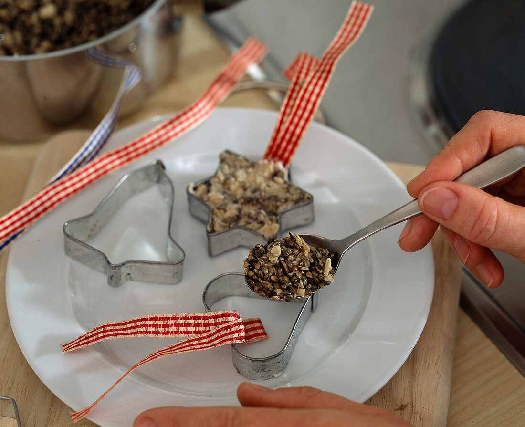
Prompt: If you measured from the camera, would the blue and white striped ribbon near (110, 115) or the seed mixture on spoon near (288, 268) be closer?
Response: the seed mixture on spoon

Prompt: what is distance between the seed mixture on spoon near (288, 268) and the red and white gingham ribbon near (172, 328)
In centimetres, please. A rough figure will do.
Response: approximately 6 cm

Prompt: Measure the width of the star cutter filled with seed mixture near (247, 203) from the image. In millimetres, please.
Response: approximately 67 mm

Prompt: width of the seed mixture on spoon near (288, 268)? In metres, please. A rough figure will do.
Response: approximately 0.03 m

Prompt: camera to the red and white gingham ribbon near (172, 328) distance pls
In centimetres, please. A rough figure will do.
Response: approximately 40 cm

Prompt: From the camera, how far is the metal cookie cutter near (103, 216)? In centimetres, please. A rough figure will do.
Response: approximately 45 cm

